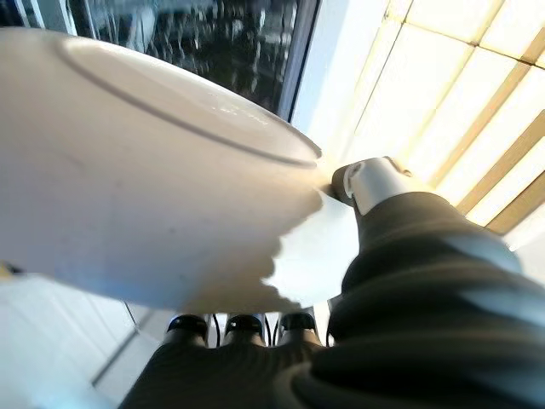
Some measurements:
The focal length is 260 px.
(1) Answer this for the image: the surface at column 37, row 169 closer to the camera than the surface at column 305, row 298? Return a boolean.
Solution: True
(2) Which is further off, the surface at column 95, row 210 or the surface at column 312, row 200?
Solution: Depth comparison of the surface at column 95, row 210 and the surface at column 312, row 200: the farther is the surface at column 312, row 200.
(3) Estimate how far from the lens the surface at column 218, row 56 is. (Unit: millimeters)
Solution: From the viewpoint of this photo, the surface at column 218, row 56 is 486 millimeters away.
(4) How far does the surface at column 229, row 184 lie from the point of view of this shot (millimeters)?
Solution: The distance between the lens and the surface at column 229, row 184 is 84 millimeters.
